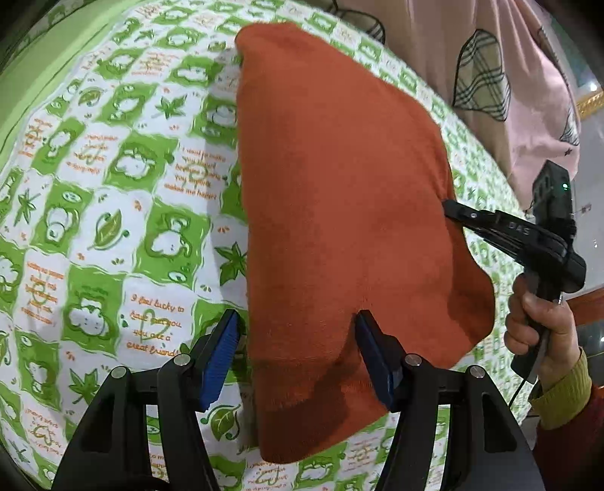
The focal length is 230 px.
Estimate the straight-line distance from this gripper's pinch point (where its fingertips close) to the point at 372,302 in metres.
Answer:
0.048

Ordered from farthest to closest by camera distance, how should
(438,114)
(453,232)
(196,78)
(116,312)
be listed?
(438,114)
(453,232)
(196,78)
(116,312)

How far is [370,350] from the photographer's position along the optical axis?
3.60 inches

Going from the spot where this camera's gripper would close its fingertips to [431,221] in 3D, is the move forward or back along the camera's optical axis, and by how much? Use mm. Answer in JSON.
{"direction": "forward", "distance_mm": 51}

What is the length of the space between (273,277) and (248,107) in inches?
4.06

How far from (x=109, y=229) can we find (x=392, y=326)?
0.196 metres

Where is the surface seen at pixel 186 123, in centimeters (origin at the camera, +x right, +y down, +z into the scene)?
(-8.4, -9.8, 14.1)

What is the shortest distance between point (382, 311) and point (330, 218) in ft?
0.236

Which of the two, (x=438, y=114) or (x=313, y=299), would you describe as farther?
(x=438, y=114)

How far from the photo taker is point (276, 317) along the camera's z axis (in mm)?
111

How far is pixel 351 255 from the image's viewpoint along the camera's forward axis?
128 millimetres

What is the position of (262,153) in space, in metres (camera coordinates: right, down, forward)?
(-0.019, -0.053, 0.116)

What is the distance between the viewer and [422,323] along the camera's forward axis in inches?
6.42

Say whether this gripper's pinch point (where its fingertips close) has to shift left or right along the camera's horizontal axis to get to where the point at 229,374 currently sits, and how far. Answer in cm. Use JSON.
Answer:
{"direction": "left", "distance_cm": 4.0}

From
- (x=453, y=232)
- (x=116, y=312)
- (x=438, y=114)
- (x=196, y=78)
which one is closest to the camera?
(x=116, y=312)

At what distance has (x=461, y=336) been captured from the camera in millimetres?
183

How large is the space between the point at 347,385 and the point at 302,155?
13.4 cm

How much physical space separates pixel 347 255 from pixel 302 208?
3.6cm

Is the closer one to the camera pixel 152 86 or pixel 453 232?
pixel 152 86

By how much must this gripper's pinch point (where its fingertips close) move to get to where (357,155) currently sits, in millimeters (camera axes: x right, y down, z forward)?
(40, -99, 9)

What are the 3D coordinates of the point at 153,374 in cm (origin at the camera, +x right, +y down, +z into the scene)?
(-5.4, 4.5, 6.6)

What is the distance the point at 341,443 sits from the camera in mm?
137

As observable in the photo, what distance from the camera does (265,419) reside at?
0.106 meters

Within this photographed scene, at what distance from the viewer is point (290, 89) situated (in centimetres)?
12.0

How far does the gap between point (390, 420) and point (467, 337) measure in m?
0.116
